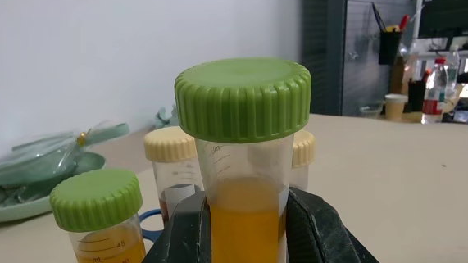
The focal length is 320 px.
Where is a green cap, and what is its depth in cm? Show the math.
Pixel: (239, 101)
Opposite edges: (176, 100), (309, 100)
Span in pixels = 309 − 176 = 133 px
True span ≈ 3.1 cm
Depth = focal length × true span ÷ span in pixels = 320 × 3.1 ÷ 133 = 7.5 cm
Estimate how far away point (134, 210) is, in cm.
13.1
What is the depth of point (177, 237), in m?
0.074
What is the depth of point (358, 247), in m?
0.068
